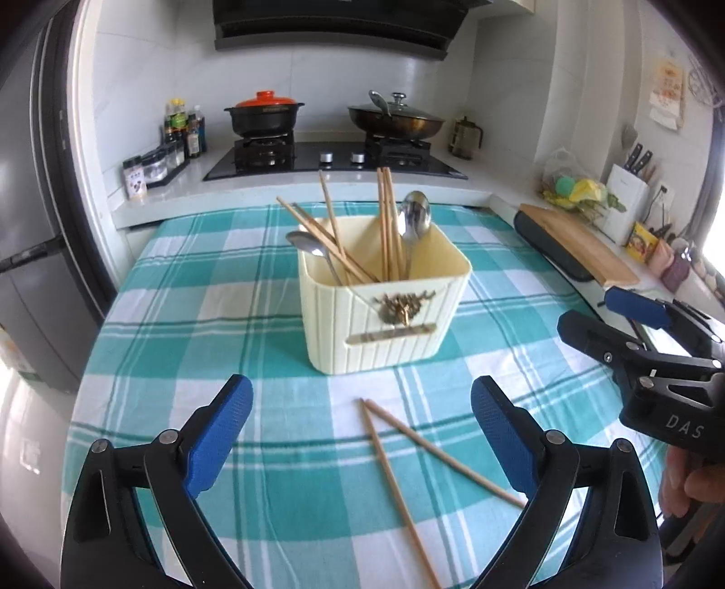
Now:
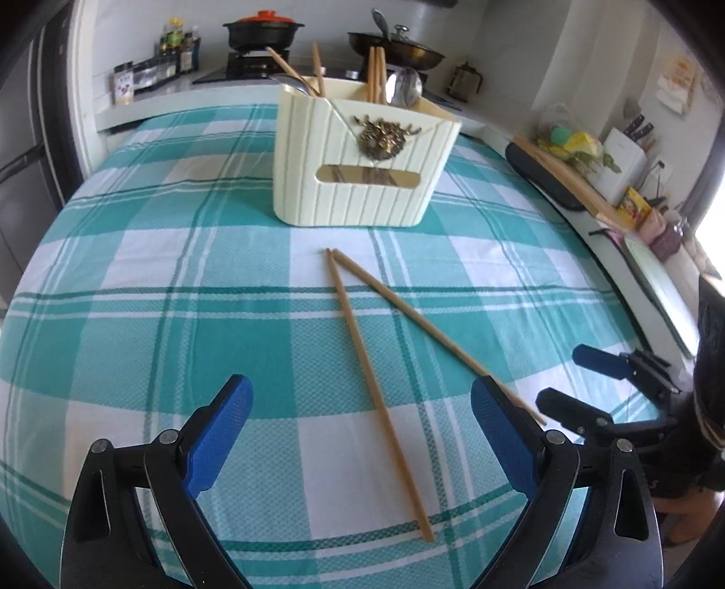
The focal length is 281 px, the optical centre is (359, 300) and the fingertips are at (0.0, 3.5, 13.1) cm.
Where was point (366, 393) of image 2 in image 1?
[399, 515]
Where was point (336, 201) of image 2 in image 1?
[364, 355]
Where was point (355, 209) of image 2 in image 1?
[381, 357]
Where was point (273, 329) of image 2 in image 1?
[327, 475]
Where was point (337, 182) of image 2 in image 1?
[364, 343]
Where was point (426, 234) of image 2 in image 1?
[444, 360]
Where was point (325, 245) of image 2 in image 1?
[358, 394]
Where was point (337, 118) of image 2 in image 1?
[359, 301]
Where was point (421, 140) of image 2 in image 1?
[435, 299]
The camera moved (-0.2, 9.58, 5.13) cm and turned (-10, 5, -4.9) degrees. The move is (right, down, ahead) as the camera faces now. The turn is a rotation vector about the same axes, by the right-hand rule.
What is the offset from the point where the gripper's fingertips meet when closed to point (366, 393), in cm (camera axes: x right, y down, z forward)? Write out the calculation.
Same point in image 1: (399, 515)
Lens distortion: too large to triangulate
Estimated depth ≈ 17.3 cm
Right of the camera ≈ 0.4 cm
Down from the camera ≈ 6.0 cm
From the fingertips = (right, down, depth) - fingertips = (0.4, 6.0, 17.3) - (0.0, 3.5, 13.1) = (0.4, 2.5, 4.2) cm
Between the fingers? no
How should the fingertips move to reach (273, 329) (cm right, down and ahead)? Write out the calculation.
Same point in image 1: (327, 475)
Lens distortion: too large to triangulate
Estimated depth ≈ 18.7 cm
Right of the camera ≈ -5.9 cm
Down from the camera ≈ 2.0 cm
From the fingertips = (right, down, depth) - fingertips = (-5.9, 2.0, 18.7) - (0.0, 3.5, 13.1) = (-5.9, -1.5, 5.6) cm
Between the fingers? no
